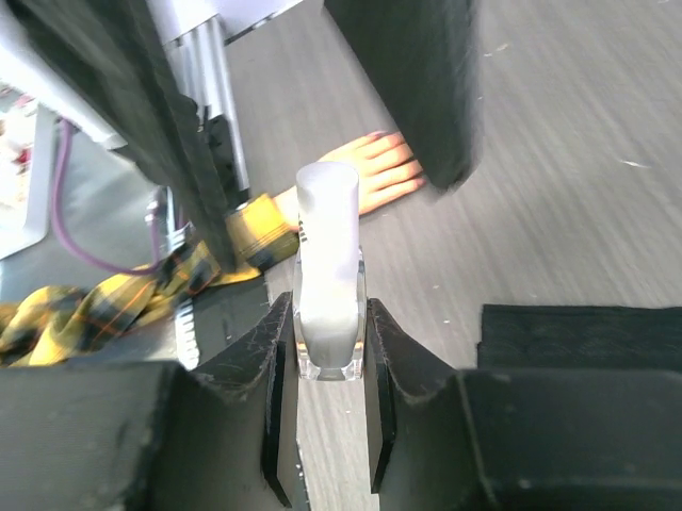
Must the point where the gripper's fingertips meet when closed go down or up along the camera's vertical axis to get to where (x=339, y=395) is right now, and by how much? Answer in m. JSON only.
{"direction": "down", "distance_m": 0.117}

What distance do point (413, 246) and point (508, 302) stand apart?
104 millimetres

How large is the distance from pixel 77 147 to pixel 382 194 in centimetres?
56.9

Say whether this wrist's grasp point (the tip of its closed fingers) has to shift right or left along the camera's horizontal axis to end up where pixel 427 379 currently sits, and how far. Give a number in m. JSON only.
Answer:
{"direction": "right", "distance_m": 0.018}

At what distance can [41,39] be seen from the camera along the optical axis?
9.6 cm

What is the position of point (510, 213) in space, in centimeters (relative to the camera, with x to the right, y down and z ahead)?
(15.8, -3.9, 39.0)

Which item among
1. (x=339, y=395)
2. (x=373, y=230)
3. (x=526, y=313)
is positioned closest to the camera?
(x=526, y=313)

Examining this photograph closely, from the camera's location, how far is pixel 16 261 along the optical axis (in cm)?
66.0

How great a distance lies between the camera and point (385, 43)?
0.101 metres

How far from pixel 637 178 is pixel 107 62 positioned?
416 millimetres

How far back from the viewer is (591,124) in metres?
0.387

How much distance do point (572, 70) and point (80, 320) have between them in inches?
23.20

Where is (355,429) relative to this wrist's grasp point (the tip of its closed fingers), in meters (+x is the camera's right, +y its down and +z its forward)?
(0.015, 0.143, 0.234)

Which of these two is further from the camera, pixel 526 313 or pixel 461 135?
pixel 526 313

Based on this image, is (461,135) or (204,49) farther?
(204,49)

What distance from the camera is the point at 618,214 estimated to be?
35.5 centimetres

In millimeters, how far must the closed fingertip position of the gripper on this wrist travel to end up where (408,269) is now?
270

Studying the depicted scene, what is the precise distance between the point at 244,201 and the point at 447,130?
0.451 meters

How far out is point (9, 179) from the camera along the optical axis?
652 mm

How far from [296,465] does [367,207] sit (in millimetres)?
260

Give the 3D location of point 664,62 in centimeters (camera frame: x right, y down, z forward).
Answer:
(29.5, -17.7, 37.9)

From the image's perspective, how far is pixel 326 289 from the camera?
0.377ft

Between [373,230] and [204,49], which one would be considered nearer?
[373,230]

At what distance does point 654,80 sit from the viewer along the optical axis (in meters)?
0.378

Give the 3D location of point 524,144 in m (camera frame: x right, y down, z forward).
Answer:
(0.178, -0.108, 0.406)

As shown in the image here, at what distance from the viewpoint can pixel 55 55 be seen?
0.096m

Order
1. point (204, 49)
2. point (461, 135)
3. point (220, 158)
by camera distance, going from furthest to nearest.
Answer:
point (204, 49) > point (220, 158) > point (461, 135)
